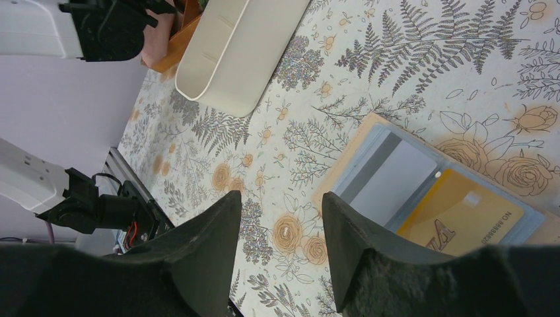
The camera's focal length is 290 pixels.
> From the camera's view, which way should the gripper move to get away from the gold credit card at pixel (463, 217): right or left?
left
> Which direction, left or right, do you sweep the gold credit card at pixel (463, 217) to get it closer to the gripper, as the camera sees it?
left
